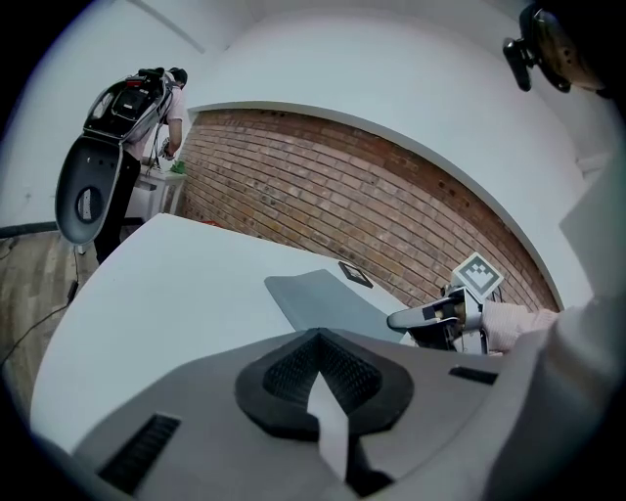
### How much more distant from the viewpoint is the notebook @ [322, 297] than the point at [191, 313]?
17.6 centimeters

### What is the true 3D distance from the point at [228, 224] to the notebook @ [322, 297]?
96.9 centimeters

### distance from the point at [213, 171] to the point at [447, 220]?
163.5 centimeters

